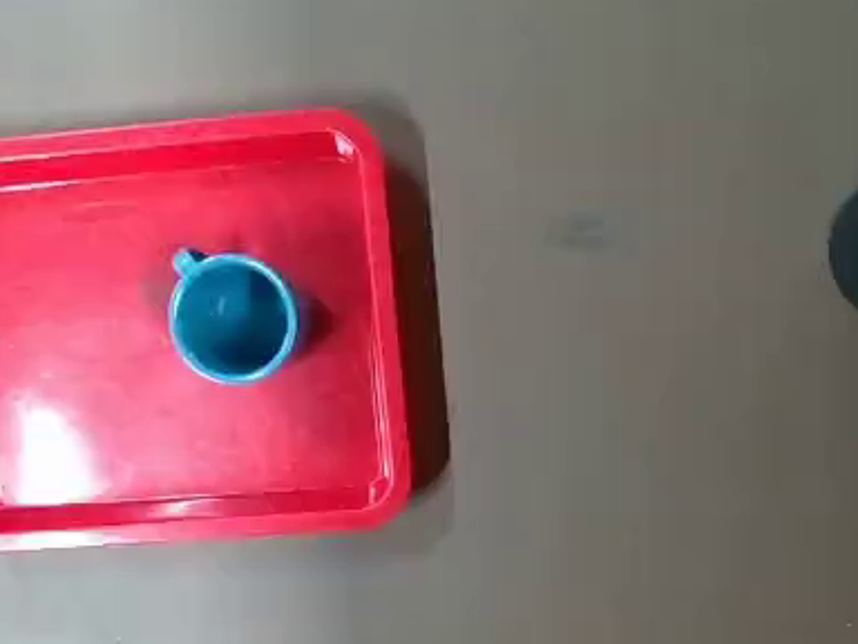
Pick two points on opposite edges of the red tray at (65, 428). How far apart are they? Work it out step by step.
Physical size ≈ 26.3 cm
Opposite edges: (121, 128), (158, 540)
Apparent size = sqrt((158 - 121)^2 + (540 - 128)^2) = 414 px
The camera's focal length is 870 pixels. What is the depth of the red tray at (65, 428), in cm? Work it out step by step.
Depth = focal length * physical size / apparent size = 870 * 26.3 / 414 = 55.3 cm
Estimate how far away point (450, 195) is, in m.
0.560
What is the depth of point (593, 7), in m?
0.537
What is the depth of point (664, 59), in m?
0.541
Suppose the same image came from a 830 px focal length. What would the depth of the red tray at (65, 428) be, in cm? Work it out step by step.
Depth = focal length * physical size / apparent size = 830 * 26.3 / 414 = 52.7 cm
